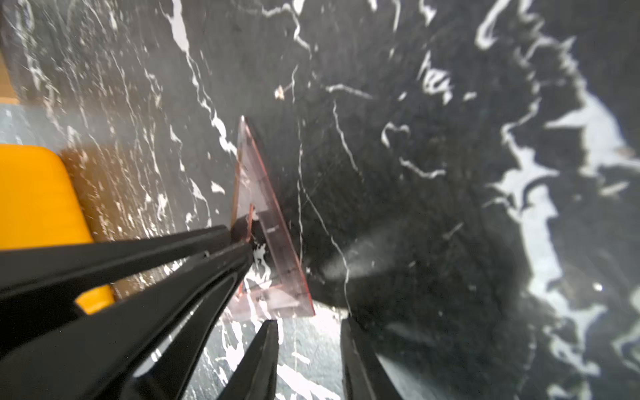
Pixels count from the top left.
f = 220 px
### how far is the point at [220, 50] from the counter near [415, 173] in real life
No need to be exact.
The distance is about 4 inches.

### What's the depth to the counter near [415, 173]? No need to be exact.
Around 3 inches.

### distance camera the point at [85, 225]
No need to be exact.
The camera is 9 inches from the point at [85, 225].

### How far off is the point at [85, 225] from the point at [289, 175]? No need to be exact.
11 inches

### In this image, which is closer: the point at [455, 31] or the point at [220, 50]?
Going with the point at [455, 31].

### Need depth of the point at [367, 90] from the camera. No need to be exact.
The depth is 3 inches.

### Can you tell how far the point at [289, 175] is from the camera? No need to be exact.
4 inches, roughly.

